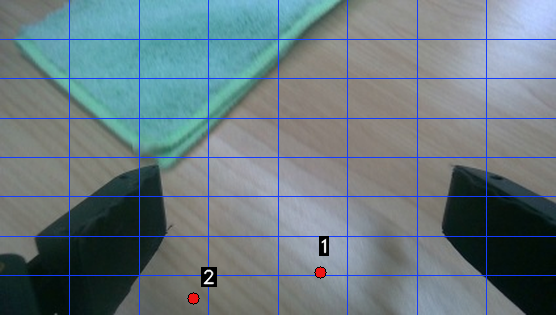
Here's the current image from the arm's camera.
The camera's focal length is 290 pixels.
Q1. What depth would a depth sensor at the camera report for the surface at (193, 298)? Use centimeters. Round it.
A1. Roughly 11 cm.

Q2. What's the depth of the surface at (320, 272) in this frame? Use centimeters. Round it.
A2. Looks like 11 cm.

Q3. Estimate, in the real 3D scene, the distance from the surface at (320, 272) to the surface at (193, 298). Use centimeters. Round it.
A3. Somewhere around 5 cm.

